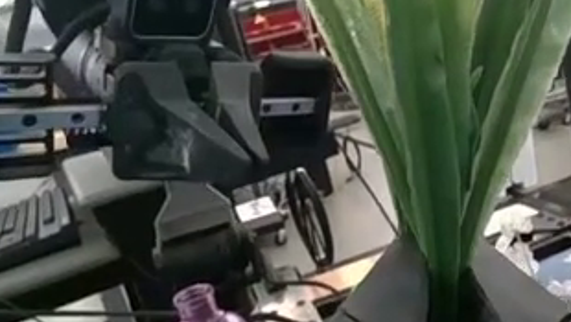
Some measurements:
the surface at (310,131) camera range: 15 inches
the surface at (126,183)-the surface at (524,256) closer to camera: The surface at (524,256)
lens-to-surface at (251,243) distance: 22 inches
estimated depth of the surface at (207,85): 13 inches
